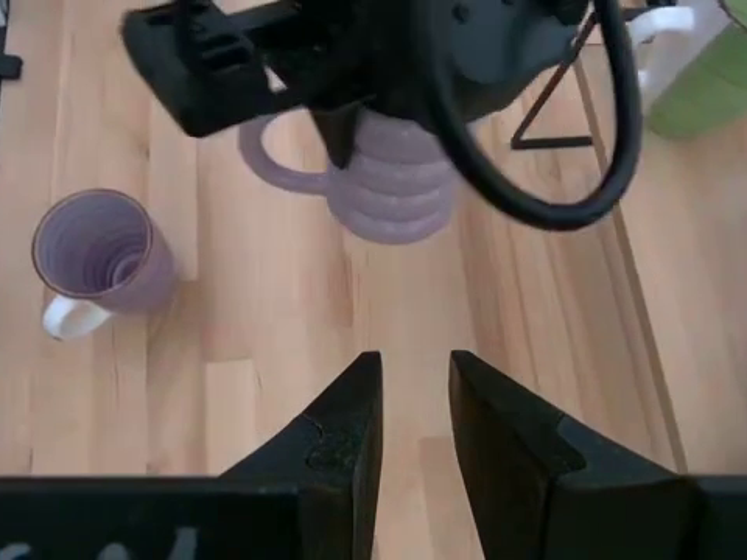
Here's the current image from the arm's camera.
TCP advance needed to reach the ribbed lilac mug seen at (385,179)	7in
